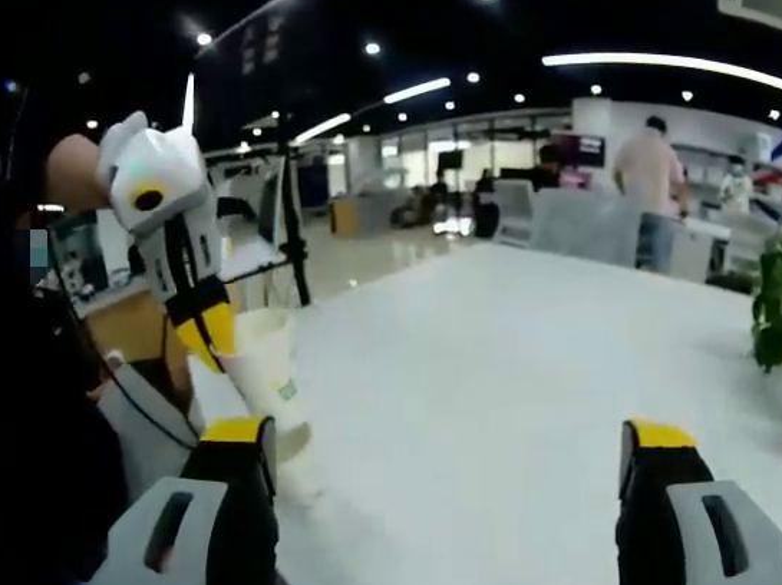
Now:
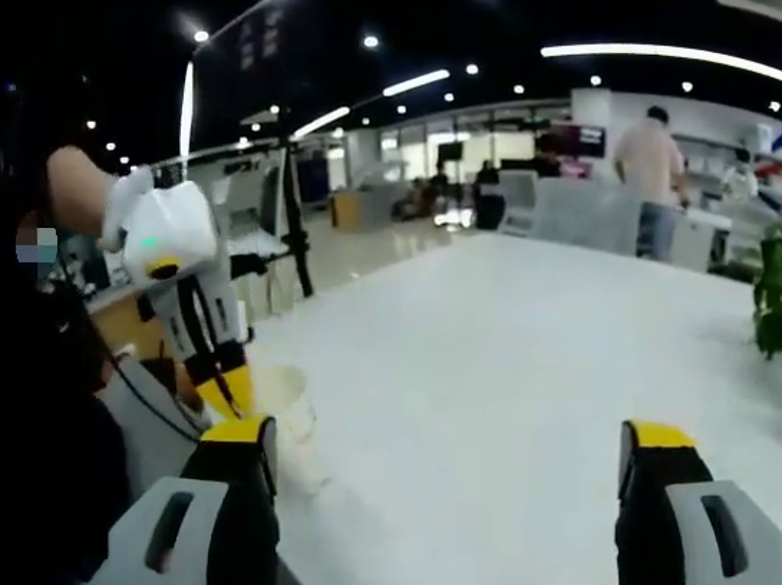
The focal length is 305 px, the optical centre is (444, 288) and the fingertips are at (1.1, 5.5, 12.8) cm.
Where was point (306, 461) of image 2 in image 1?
[301, 473]
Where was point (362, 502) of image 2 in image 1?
[359, 510]
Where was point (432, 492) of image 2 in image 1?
[428, 503]
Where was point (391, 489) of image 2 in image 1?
[386, 500]
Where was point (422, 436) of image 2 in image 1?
[418, 447]
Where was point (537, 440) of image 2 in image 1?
[534, 450]
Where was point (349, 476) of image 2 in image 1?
[346, 484]
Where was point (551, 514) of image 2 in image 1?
[549, 522]
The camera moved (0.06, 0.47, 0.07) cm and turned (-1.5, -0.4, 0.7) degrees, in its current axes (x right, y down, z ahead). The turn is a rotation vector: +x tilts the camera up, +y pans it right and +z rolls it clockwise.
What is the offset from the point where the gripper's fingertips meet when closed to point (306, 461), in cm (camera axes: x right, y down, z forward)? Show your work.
Same point in image 1: (301, 473)
Lens distortion: too large to triangulate
Depth: about 21.8 cm
Right of the camera: about -12.3 cm
Down from the camera: about 15.3 cm
Offset = (right, down, depth) - fingertips = (-12.3, 15.3, 21.8) - (1.1, 5.5, 12.8) = (-13.4, 9.8, 9.0) cm
Is that point where the fingertips would close? no
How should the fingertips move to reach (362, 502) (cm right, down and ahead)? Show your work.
Same point in image 1: (359, 510)
Lens distortion: too large to triangulate
Depth: about 24.9 cm
Right of the camera: about -8.5 cm
Down from the camera: about 22.1 cm
Offset = (right, down, depth) - fingertips = (-8.5, 22.1, 24.9) - (1.1, 5.5, 12.8) = (-9.6, 16.6, 12.1) cm
Is that point where the fingertips would close? no
